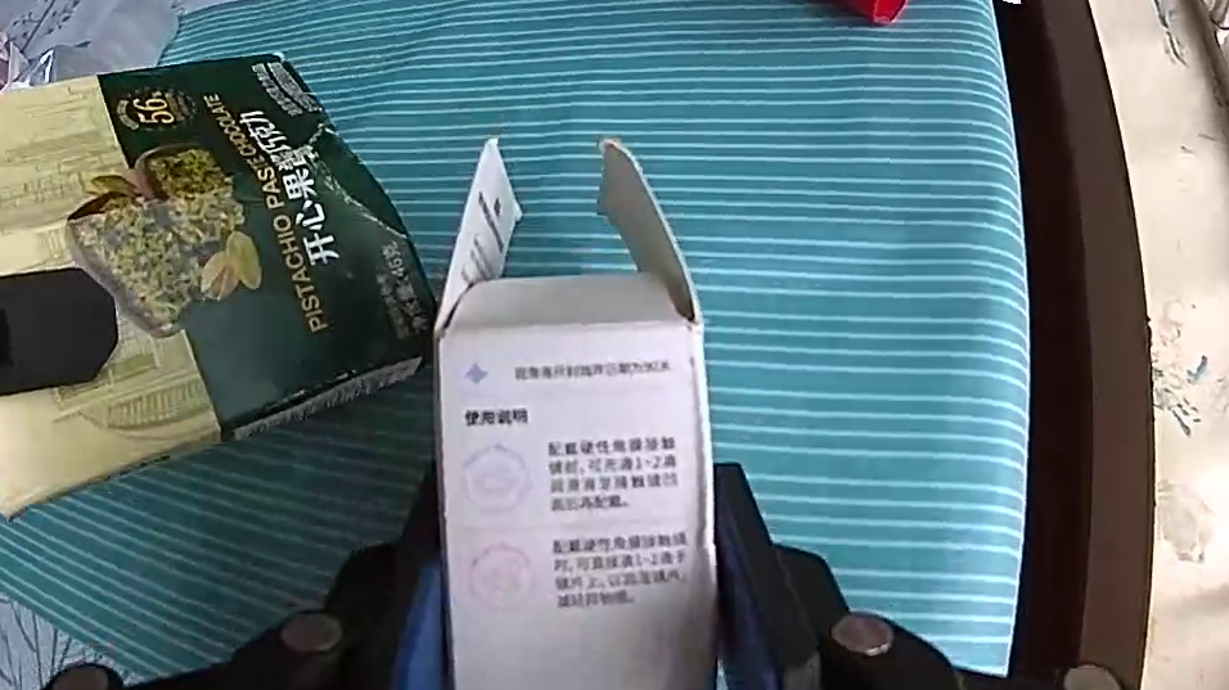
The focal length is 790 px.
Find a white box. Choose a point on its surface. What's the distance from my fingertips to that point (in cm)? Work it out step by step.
Where the fingertips would meet: pixel (590, 495), depth ≈ 12.9 cm
White box: pixel (576, 551), depth ≈ 9.3 cm
Forward = object depth − fingertip depth = 9.3 − 12.9 = -3.6 cm
Right of the fingertips ≈ -0.2 cm
Down from the fingertips ≈ -0.3 cm
Total distance = √(forward² + right² + down²) = √((-3.6)² + (-0.2)² + (-0.3)²) = 3.6 cm
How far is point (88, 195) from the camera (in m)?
0.121
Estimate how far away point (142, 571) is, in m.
0.165
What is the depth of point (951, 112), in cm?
16.4
